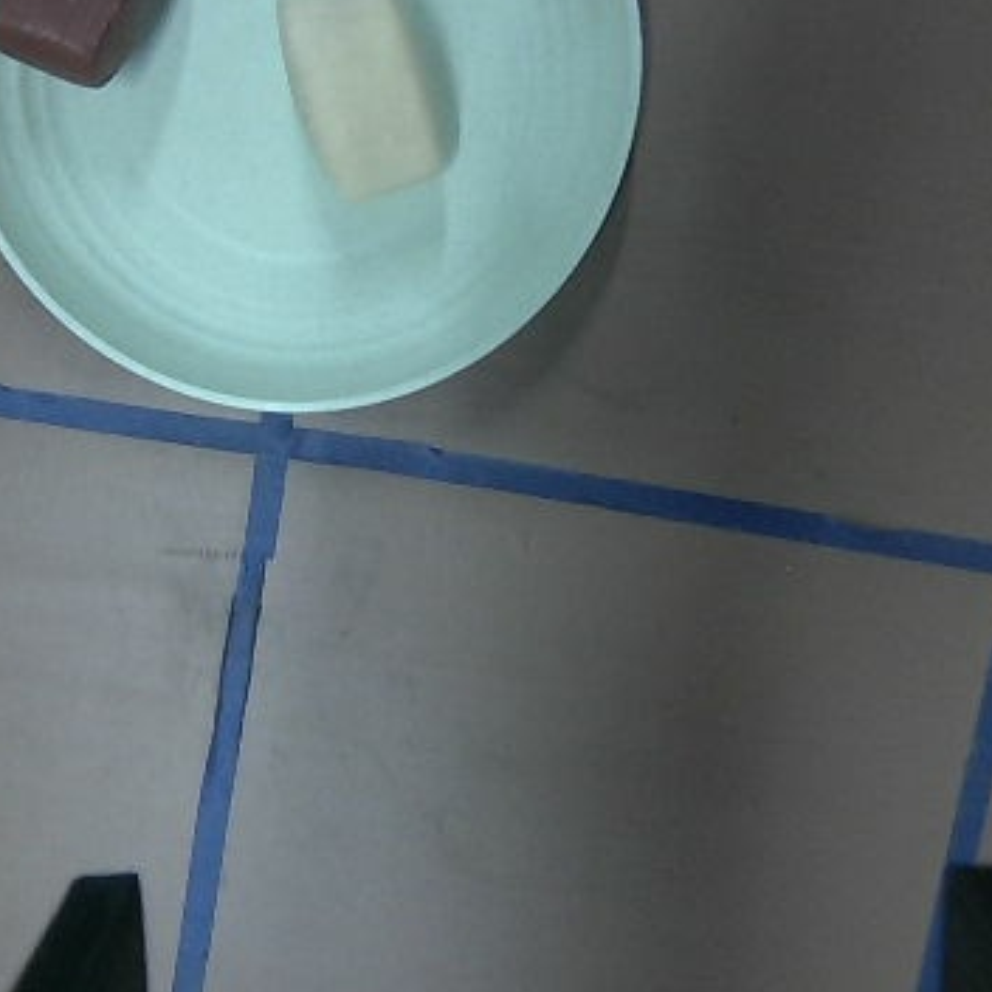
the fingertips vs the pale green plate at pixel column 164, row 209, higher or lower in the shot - Lower.
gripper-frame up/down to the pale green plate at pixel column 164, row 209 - 10.0cm up.
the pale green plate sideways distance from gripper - 9.4cm left.
